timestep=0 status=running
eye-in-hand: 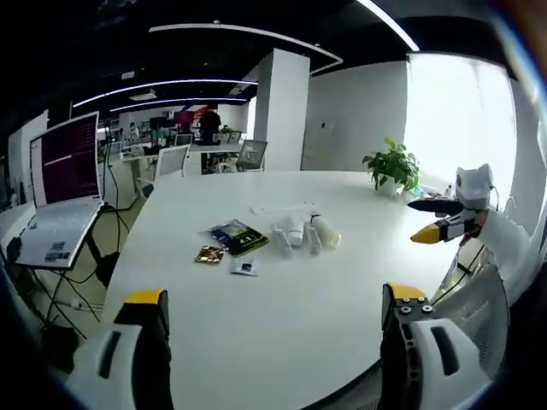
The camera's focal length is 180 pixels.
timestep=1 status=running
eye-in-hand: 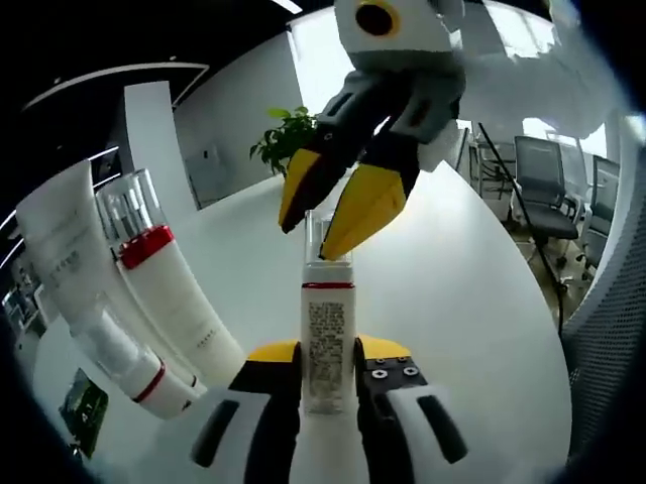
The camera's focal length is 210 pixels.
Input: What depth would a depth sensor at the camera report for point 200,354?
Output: 11.0 centimetres.
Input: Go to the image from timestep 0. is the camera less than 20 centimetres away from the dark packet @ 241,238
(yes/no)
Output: No.
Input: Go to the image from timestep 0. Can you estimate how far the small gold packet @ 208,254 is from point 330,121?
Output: 362.7 centimetres.
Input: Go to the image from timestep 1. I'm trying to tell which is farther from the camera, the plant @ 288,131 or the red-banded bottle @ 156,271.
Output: The plant.
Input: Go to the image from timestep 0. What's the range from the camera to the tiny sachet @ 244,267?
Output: 38.5 centimetres.
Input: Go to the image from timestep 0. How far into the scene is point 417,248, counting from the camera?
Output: 47.0 centimetres.
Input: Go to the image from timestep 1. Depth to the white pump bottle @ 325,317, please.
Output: 9.1 centimetres.
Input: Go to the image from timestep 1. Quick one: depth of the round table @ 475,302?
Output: 15.4 centimetres.
